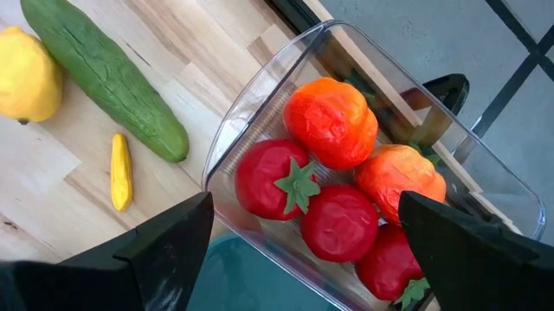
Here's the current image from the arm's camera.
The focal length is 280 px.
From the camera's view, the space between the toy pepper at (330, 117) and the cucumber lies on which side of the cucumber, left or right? Right.
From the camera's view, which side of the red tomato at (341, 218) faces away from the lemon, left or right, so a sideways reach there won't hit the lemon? Right.
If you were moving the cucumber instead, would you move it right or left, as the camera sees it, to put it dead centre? Right.
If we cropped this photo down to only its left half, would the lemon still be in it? Yes.
